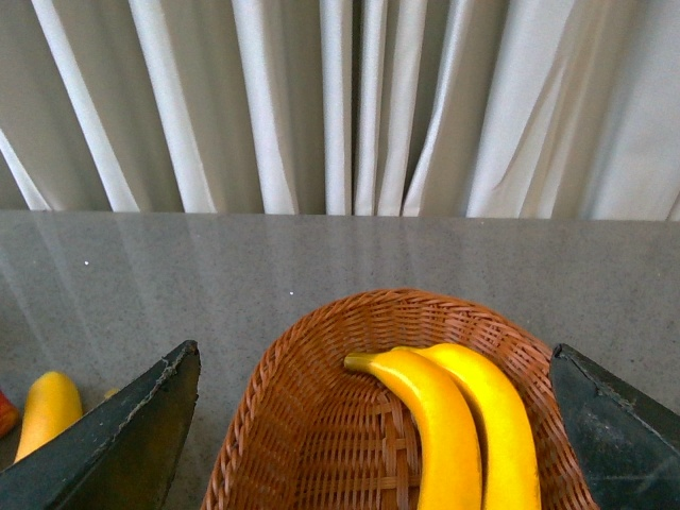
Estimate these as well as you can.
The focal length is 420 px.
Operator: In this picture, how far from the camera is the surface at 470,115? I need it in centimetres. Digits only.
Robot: 58.0
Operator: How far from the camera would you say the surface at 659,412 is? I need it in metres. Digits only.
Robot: 0.075
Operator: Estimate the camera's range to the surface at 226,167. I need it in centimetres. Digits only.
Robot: 69.3
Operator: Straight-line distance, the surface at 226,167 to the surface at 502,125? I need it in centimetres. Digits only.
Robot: 42.3
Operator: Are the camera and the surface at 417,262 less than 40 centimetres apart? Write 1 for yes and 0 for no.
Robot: 0
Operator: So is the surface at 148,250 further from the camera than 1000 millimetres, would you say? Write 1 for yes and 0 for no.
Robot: 0
